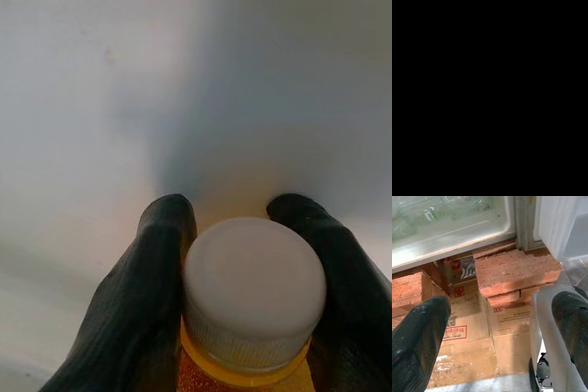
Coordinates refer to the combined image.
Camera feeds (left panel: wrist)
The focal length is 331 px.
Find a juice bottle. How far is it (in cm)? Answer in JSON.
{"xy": [252, 295], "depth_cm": 6.1}
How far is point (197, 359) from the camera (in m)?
0.069
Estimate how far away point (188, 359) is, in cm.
7.0
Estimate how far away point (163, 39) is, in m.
0.075
